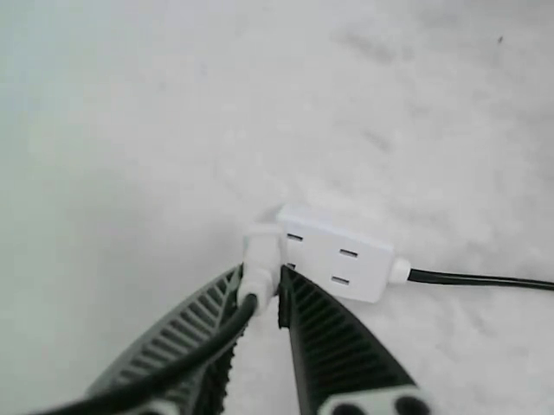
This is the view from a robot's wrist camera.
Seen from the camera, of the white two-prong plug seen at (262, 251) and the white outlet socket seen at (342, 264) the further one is the white outlet socket.
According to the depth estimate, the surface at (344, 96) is 0.161 meters from the camera.
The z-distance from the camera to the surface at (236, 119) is 0.174 meters.
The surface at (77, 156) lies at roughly 0.197 meters from the camera.
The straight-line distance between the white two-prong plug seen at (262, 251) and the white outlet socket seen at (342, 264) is 0.049 meters.
